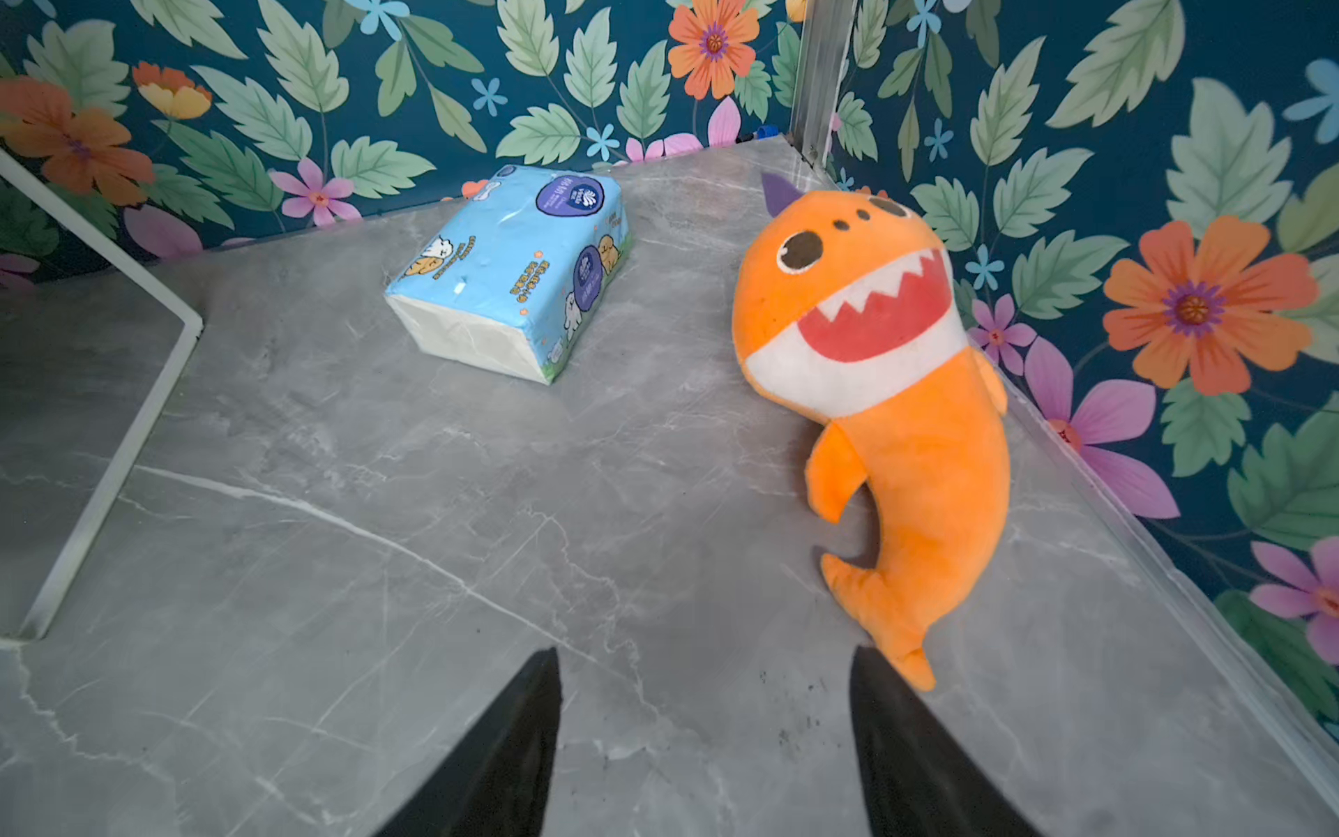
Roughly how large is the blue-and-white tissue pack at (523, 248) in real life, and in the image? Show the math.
True size ≈ 14.3 cm
Edge pixels: (455, 360), (571, 172)
Size in pixels = √((571 − 455)² + (360 − 172)²) = 221 px
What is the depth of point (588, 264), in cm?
31.1
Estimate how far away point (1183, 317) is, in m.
0.254
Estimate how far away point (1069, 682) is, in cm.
21.1
